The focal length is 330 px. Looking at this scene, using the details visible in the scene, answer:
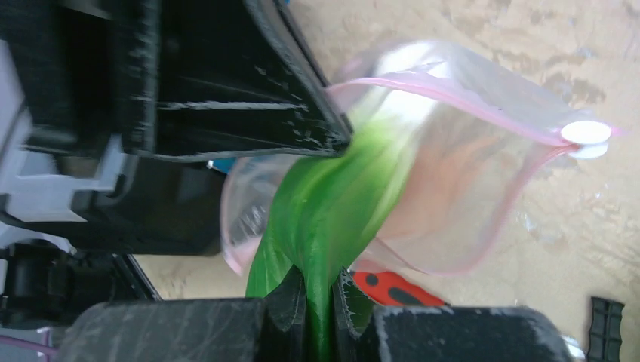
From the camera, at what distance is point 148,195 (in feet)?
0.803

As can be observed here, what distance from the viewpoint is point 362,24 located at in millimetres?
481

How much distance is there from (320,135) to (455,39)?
1.243ft

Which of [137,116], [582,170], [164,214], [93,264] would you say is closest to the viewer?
[137,116]

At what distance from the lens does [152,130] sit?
0.101 meters

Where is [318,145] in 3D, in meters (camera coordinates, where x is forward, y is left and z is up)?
(0.139, 0.003, 0.017)

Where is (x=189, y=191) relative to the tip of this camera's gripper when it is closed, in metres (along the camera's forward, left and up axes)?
(0.124, 0.111, 0.031)

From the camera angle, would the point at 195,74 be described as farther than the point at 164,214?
No

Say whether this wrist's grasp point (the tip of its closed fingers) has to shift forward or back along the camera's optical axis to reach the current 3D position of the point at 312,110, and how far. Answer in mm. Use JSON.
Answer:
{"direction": "back", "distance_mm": 22}

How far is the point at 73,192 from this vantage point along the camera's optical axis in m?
0.244

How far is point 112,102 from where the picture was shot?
0.095 meters

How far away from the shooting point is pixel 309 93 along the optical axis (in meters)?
0.117

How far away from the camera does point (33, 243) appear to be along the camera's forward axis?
1.168 ft

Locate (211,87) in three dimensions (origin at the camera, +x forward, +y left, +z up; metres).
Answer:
(0.106, 0.037, 0.032)

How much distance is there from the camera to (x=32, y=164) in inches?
10.63

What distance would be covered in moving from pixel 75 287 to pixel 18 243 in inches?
3.19

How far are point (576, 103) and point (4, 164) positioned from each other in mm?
563

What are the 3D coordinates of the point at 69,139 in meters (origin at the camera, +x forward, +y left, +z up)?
(0.085, 0.067, 0.012)

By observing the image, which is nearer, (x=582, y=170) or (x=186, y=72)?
(x=186, y=72)

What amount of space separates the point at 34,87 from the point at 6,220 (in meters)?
0.285

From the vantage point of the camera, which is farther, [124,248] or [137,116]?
[124,248]

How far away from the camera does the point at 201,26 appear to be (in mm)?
93

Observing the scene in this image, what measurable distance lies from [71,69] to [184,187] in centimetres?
20.0

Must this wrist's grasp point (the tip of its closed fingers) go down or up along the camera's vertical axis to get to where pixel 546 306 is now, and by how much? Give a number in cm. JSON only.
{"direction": "down", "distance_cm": 7.9}

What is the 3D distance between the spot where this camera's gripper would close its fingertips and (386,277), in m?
0.218

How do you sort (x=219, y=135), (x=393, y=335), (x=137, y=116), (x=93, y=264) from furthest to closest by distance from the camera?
1. (x=93, y=264)
2. (x=219, y=135)
3. (x=137, y=116)
4. (x=393, y=335)

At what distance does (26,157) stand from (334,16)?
42.4 centimetres
